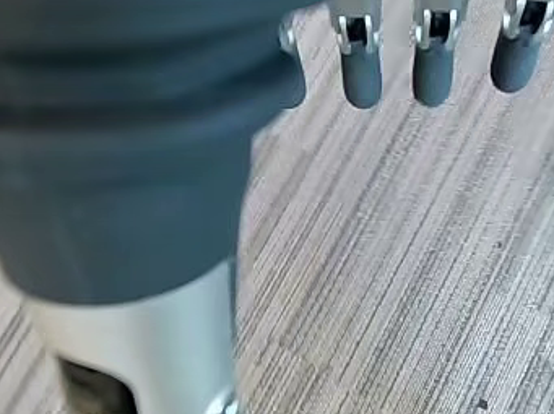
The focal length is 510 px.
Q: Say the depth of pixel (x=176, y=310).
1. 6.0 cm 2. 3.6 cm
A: 1
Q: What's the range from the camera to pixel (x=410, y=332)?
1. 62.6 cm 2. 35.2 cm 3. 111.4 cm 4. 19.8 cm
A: 1
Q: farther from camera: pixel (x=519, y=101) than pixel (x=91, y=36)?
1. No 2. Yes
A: 2
